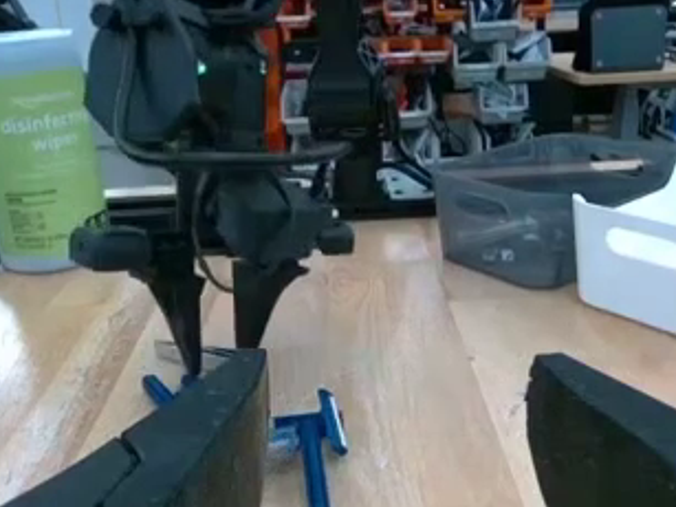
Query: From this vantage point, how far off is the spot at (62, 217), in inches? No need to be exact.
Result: Approx. 25 inches.
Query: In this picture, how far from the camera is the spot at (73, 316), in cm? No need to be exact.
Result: Approx. 57 centimetres.
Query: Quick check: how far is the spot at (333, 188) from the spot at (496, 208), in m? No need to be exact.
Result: Approx. 0.23 metres.
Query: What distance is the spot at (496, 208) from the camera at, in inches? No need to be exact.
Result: Approx. 23 inches.
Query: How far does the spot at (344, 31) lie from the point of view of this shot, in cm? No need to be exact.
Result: Approx. 66 centimetres.
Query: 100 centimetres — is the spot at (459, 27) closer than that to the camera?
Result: No.
